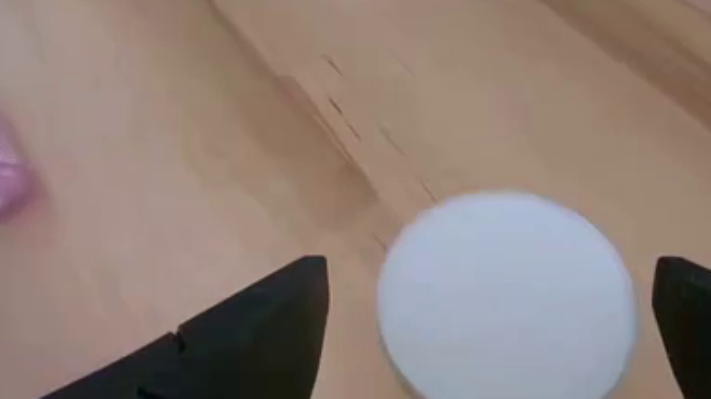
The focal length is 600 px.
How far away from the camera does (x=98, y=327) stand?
0.184 metres

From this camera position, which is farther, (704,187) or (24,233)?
(24,233)

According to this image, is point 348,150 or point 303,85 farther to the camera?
point 303,85

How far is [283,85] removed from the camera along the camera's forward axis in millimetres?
233

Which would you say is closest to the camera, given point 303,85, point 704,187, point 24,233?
point 704,187

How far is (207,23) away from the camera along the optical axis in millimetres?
261

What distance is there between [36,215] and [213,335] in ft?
0.523

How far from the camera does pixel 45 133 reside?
0.766ft

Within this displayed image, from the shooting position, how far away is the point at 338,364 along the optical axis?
16.7 centimetres

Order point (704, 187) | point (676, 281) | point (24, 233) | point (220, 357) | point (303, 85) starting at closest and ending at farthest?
1. point (220, 357)
2. point (676, 281)
3. point (704, 187)
4. point (24, 233)
5. point (303, 85)

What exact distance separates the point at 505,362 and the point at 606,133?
0.435 ft

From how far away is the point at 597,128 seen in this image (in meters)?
0.202

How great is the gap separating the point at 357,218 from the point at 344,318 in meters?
0.034

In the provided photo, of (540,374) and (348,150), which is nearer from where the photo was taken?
(540,374)

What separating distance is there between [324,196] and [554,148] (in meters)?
0.080

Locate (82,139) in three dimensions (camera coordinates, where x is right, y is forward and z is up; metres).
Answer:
(-0.097, 0.229, 0.022)

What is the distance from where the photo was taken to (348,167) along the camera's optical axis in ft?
0.677

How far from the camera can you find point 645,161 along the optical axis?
192 mm

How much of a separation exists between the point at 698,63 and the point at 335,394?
0.595ft

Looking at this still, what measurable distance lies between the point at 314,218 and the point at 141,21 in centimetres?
13.4

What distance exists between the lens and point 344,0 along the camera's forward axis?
260 millimetres

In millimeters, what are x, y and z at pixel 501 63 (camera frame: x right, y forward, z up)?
(57, 227, 53)

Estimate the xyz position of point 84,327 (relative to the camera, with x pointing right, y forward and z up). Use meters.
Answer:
(-0.076, 0.184, -0.036)
